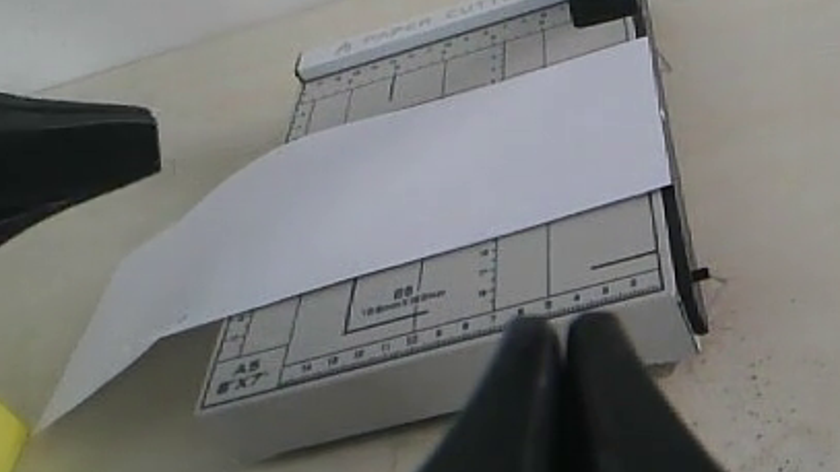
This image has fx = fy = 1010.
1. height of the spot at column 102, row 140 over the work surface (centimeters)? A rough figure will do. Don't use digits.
fourteen centimetres
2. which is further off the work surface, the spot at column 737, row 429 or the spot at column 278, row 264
the spot at column 278, row 264
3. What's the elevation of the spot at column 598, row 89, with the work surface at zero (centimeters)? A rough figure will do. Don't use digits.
four centimetres
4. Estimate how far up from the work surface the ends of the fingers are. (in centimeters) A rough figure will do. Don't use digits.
nineteen centimetres
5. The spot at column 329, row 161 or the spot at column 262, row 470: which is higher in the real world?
the spot at column 329, row 161
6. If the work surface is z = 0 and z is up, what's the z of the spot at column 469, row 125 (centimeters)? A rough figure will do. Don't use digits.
four centimetres
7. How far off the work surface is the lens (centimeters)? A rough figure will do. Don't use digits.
twenty-eight centimetres
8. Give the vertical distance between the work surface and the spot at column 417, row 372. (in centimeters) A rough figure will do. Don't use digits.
three centimetres
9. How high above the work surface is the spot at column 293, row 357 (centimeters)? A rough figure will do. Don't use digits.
four centimetres
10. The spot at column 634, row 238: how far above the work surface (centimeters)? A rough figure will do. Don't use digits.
four centimetres
